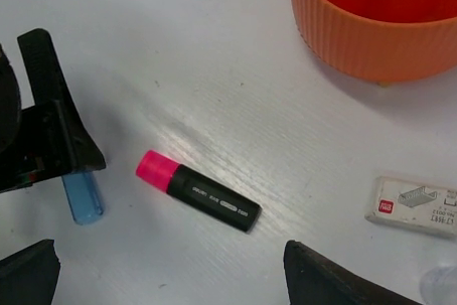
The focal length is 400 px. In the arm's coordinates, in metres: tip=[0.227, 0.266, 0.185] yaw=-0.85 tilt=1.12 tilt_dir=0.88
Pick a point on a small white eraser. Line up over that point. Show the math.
Small white eraser: pixel (408, 204)
Spot straight below the gripper: (246, 270)
Error right in the picture ~ 0.112 m
Error up in the picture ~ 0.040 m
Picture right, in the arm's axes = (cos(yaw), sin(yaw)) = (cos(-0.85), sin(-0.85)) = (0.660, -0.751)
Picture up, in the arm's axes = (-sin(yaw), cos(yaw)) = (0.751, 0.660)
Move = error right * picture right + error up * picture up = 0.112 * (0.660, -0.751) + 0.040 * (0.751, 0.660) = (0.104, -0.058) m
Goal = tip + move = (0.227, 0.266) + (0.104, -0.058) = (0.331, 0.208) m
Length of the move = sqrt(0.104**2 + (-0.058)**2) = 0.119 m
Lined up already (within 0.02 m)? 0.119 >= 0.02, so no
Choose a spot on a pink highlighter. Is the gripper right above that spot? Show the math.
Pink highlighter: pixel (172, 177)
Spot straight below the gripper: (246, 270)
Error right in the picture ~ -0.054 m
Error up in the picture ~ 0.072 m
Picture right, in the arm's axes = (cos(yaw), sin(yaw)) = (cos(-0.85), sin(-0.85)) = (0.660, -0.751)
Picture up, in the arm's axes = (-sin(yaw), cos(yaw)) = (0.751, 0.660)
Move = error right * picture right + error up * picture up = -0.054 * (0.660, -0.751) + 0.072 * (0.751, 0.660) = (0.018, 0.088) m
Goal = tip + move = (0.227, 0.266) + (0.018, 0.088) = (0.245, 0.354) m
Length of the move = sqrt(0.018**2 + 0.088**2) = 0.090 m
Lined up (within 0.02 m)? 0.090 >= 0.02, so no
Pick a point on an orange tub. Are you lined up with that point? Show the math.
Orange tub: pixel (414, 0)
Spot straight below the gripper: (246, 270)
Error right in the picture ~ 0.121 m
Error up in the picture ~ 0.162 m
Picture right, in the arm's axes = (cos(yaw), sin(yaw)) = (cos(-0.85), sin(-0.85)) = (0.660, -0.751)
Picture up, in the arm's axes = (-sin(yaw), cos(yaw)) = (0.751, 0.660)
Move = error right * picture right + error up * picture up = 0.121 * (0.660, -0.751) + 0.162 * (0.751, 0.660) = (0.202, 0.016) m
Goal = tip + move = (0.227, 0.266) + (0.202, 0.016) = (0.429, 0.282) m
Length of the move = sqrt(0.202**2 + 0.016**2) = 0.203 m
Lined up (within 0.02 m)? 0.203 >= 0.02, so no
